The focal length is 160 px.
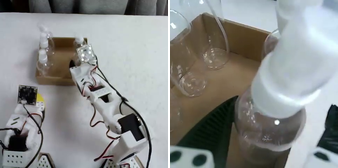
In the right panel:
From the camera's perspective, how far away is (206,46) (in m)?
0.227

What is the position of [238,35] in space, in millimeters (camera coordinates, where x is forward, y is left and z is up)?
(204, 20, 62)

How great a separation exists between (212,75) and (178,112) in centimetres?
6.4

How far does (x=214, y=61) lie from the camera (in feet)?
0.739

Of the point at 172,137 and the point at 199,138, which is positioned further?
the point at 172,137

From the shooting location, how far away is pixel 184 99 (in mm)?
192

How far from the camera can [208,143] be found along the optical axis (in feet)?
0.282

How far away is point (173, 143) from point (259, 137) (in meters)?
0.109

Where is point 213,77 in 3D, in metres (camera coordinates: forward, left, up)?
(0.213, 0.055, 0.009)

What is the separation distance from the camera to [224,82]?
0.206 metres

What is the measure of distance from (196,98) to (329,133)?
5.99 inches

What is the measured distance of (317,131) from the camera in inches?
6.59

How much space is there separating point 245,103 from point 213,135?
0.027 meters

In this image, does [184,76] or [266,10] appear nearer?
[184,76]

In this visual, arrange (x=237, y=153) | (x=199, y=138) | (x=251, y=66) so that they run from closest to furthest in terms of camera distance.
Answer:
(x=199, y=138) < (x=237, y=153) < (x=251, y=66)

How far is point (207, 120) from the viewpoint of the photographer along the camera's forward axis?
0.304ft

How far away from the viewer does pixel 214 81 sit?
0.208 metres

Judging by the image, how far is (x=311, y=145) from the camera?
16.0 cm

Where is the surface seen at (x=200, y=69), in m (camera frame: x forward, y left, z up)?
(0.218, 0.074, 0.020)

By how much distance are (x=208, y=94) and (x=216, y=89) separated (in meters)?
0.012

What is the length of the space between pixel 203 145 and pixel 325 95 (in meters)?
0.158

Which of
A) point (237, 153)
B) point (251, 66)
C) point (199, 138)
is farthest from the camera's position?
point (251, 66)

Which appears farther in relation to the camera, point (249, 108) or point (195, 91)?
point (195, 91)
